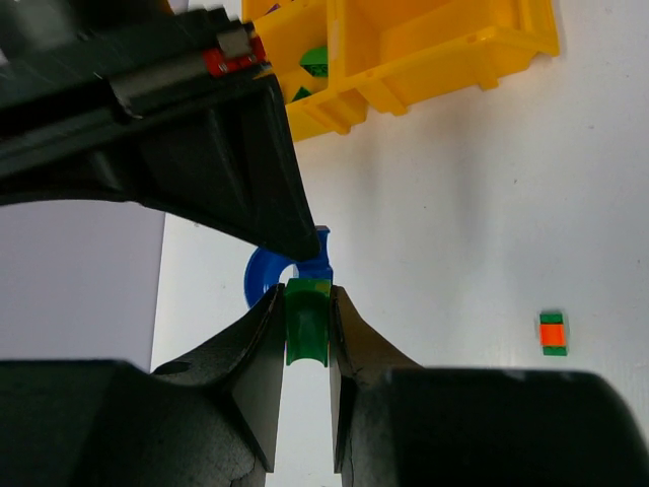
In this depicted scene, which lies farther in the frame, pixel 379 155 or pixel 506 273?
pixel 379 155

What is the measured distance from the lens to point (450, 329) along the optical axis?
354mm

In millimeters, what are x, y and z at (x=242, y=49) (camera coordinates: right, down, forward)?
(-24, -60, 120)

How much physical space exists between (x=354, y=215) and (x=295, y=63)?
0.22 meters

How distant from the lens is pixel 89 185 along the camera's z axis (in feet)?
0.42

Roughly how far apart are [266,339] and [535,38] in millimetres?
335

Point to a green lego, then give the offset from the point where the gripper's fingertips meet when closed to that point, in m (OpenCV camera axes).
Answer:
(308, 322), offset (0.002, 0.002, -0.045)

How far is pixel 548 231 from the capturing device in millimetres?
323

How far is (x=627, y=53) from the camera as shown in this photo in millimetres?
310

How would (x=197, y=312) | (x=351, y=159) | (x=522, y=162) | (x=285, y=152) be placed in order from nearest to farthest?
(x=285, y=152)
(x=522, y=162)
(x=351, y=159)
(x=197, y=312)

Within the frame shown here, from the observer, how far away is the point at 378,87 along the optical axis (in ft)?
1.21

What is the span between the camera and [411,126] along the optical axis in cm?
40.6

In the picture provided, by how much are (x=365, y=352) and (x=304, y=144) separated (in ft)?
1.39

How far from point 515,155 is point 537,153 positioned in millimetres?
18

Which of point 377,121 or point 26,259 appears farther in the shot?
point 26,259

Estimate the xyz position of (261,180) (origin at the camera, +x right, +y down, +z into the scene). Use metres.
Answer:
(-0.024, -0.025, 0.154)

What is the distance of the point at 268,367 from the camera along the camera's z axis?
7.4cm

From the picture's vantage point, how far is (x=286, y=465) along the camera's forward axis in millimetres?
76
